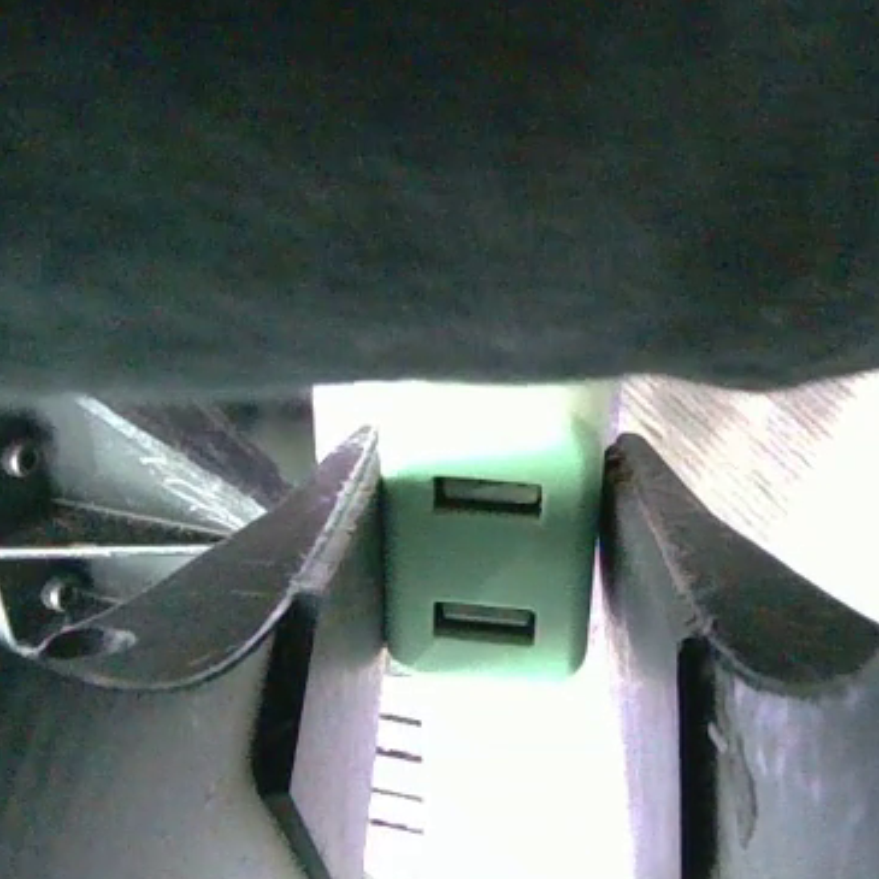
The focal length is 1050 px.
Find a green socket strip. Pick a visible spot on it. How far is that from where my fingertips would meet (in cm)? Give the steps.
Where the fingertips would meet: pixel (493, 455), depth ≈ 14.9 cm
Green socket strip: pixel (487, 449), depth ≈ 11.7 cm
Forward = object depth - fingertip depth = 11.7 - 14.9 = -3.2 cm
Right of the fingertips ≈ 0.0 cm
Down from the fingertips ≈ -0.5 cm
Straight-line distance = sqrt(forward^2 + right^2 + down^2) = sqrt((-3.2)^2 + 0.0^2 + (-0.5)^2) = 3.2 cm
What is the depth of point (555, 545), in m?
0.119
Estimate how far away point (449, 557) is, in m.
0.119
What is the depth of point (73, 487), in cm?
19.5
